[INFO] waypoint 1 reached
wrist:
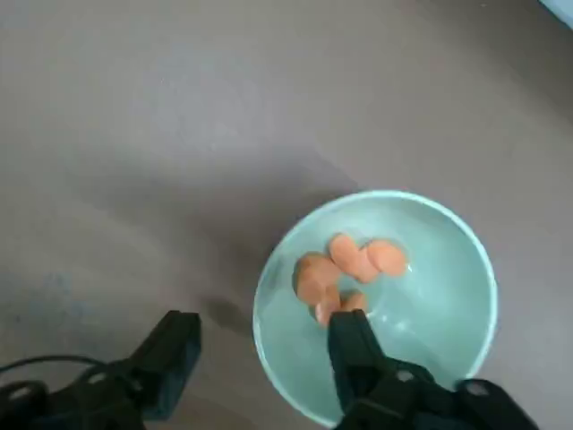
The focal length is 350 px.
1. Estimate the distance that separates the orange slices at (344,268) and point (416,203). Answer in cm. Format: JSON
{"value_cm": 5.9}
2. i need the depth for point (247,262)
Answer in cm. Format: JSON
{"value_cm": 21.3}
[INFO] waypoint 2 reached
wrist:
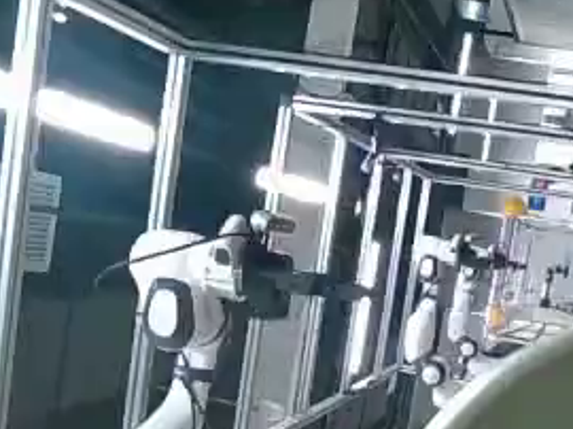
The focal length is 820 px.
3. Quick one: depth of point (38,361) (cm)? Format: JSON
{"value_cm": 367.5}
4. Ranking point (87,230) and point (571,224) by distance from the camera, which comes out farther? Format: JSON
{"value": "point (571,224)"}
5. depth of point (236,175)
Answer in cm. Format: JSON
{"value_cm": 460.9}
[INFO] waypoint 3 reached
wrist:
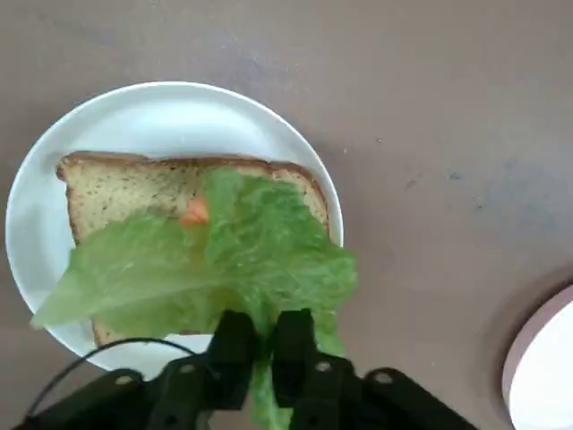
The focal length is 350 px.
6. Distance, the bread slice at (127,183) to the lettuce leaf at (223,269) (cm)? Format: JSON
{"value_cm": 7.6}
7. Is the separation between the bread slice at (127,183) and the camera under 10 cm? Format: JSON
{"value": false}
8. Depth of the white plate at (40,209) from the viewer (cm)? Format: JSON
{"value_cm": 18.3}
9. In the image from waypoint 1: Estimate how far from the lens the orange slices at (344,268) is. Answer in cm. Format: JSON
{"value_cm": 21.5}
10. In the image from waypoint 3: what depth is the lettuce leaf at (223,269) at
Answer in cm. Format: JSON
{"value_cm": 14.7}
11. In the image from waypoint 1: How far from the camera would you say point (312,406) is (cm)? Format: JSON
{"value_cm": 17.8}
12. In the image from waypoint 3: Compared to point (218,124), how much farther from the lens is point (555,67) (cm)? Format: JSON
{"value_cm": 3.2}
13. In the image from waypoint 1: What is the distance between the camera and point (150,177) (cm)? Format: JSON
{"value_cm": 20.2}
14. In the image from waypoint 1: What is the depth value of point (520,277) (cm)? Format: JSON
{"value_cm": 23.3}
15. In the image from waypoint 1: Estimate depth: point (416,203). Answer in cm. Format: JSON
{"value_cm": 18.5}
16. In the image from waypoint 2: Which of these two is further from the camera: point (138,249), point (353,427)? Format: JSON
{"value": "point (353,427)"}
